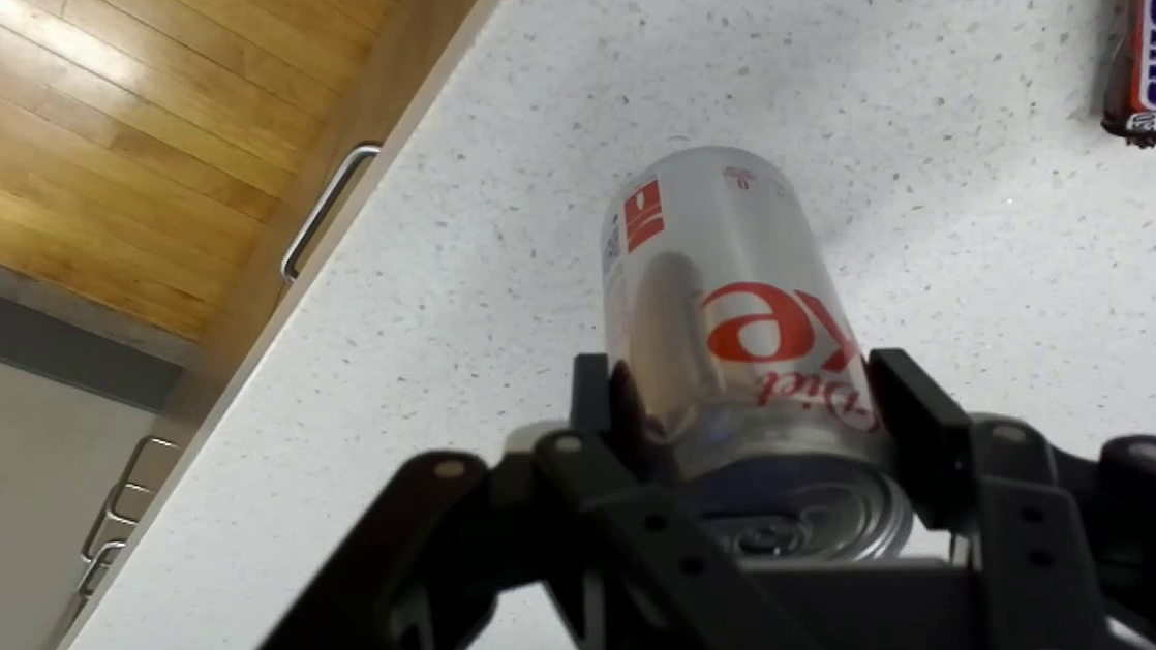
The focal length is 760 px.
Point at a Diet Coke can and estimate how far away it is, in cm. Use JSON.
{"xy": [763, 438], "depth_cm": 12.9}
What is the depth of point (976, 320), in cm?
27.8
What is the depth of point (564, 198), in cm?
23.3
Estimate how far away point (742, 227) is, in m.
0.169
